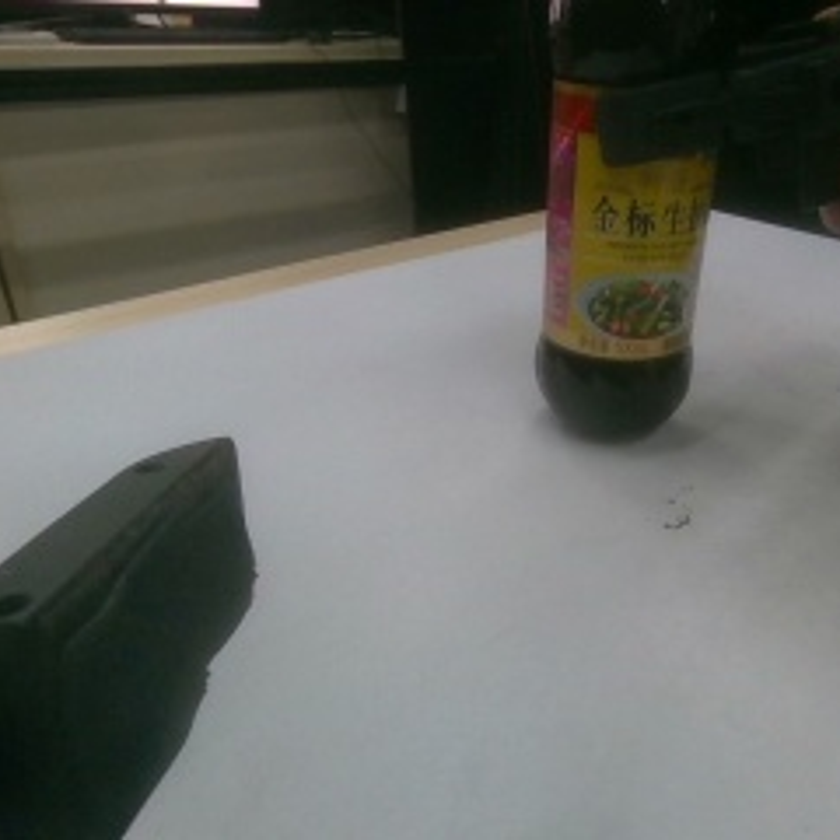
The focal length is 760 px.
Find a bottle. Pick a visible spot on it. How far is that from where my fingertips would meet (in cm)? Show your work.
Where the fingertips would meet: pixel (579, 471), depth: about 11.4 cm
Bottle: pixel (624, 211), depth: about 26.5 cm
Forward = object depth - fingertip depth = 26.5 - 11.4 = 15.1 cm
Right of the fingertips: about 2.9 cm
Down from the fingertips: about -8.0 cm
Straight-line distance = sqrt(forward^2 + right^2 + down^2) = sqrt(15.1^2 + 2.9^2 + (-8.0)^2) = 17.3 cm
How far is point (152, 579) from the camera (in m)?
0.072
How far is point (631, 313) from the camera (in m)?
0.284
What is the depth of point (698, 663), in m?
0.216
